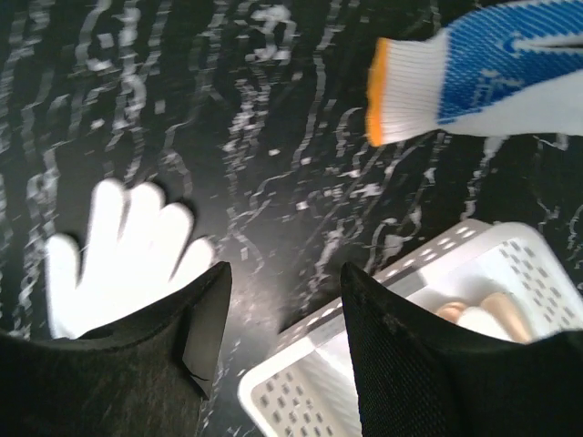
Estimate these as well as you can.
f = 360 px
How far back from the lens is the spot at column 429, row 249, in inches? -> 10 inches
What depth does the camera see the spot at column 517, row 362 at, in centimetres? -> 4 centimetres
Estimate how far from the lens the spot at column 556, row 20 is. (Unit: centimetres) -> 24 centimetres
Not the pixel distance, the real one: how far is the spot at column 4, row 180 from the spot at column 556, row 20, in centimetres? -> 47 centimetres
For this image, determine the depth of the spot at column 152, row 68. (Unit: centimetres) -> 29 centimetres
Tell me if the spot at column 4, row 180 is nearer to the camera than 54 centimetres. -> yes
